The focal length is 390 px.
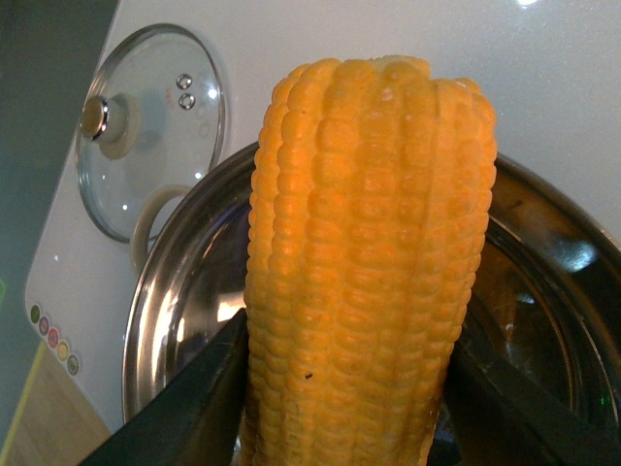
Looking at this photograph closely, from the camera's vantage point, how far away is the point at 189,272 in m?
0.210

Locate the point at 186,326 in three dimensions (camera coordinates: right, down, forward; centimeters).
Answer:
(-7.0, 5.1, 21.9)

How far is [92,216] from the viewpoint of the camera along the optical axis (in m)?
0.449

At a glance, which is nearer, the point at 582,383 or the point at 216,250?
the point at 582,383

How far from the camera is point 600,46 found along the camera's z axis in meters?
0.224

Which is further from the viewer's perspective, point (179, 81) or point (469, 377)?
point (179, 81)

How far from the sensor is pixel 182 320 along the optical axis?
8.54 inches

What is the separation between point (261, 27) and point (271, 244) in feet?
1.067

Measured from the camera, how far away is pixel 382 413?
0.257 feet

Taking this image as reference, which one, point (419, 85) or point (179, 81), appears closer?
point (419, 85)

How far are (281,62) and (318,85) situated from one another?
0.281 m

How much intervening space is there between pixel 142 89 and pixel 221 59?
10.1 centimetres

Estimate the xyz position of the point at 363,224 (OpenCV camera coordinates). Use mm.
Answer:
(10, -2, 72)

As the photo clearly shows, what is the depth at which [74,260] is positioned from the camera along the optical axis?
1.608ft

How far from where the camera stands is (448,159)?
0.070 m

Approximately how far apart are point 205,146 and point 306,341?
1.030 ft

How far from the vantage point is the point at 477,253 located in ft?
0.256
